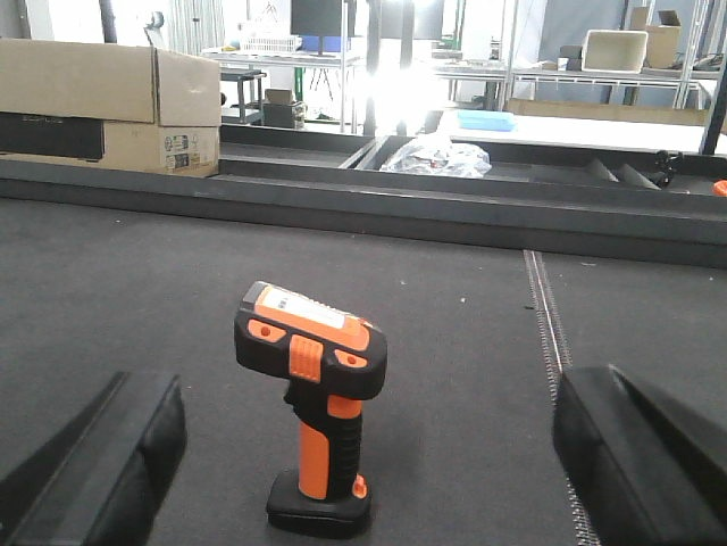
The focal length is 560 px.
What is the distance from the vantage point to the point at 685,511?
0.249ft

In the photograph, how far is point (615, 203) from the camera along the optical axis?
3.767 feet

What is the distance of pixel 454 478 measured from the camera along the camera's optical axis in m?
0.480

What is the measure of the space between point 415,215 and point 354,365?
2.089 ft

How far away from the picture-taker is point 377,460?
49.8cm

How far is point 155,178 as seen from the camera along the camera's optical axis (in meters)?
1.039

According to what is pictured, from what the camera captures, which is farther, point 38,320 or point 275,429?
point 38,320

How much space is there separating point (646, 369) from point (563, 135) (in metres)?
1.674

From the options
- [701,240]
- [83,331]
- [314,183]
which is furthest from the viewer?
[314,183]

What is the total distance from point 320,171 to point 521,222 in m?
0.484

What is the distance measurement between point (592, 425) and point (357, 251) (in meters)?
0.833

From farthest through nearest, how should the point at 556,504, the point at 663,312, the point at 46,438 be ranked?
the point at 663,312
the point at 46,438
the point at 556,504

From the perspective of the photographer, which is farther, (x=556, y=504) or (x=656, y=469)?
(x=556, y=504)

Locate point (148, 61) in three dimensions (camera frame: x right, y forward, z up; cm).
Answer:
(-37.5, 99.7, 34.0)

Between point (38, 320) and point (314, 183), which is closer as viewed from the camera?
point (38, 320)

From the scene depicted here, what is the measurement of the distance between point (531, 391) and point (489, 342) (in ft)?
0.317

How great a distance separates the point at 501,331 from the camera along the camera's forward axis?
2.314ft

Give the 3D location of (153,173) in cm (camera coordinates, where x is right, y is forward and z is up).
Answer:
(-38.0, 103.6, 15.0)

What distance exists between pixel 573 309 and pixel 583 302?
32mm

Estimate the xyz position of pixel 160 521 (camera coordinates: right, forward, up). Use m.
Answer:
(-0.153, 0.432, -0.202)

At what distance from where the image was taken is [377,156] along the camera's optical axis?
5.726ft

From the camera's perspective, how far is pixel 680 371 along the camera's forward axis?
2.089 ft

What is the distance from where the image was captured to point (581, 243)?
36.72 inches
